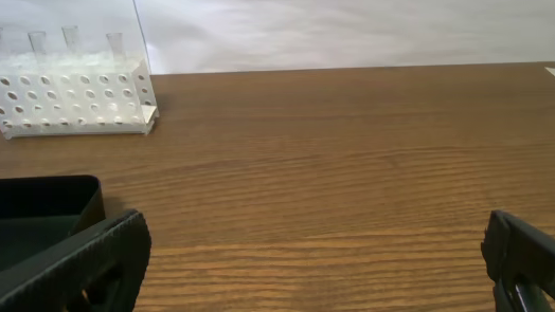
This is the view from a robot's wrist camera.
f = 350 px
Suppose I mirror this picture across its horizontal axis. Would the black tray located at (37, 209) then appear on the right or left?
Left.
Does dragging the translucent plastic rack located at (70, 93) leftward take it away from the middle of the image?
Yes.
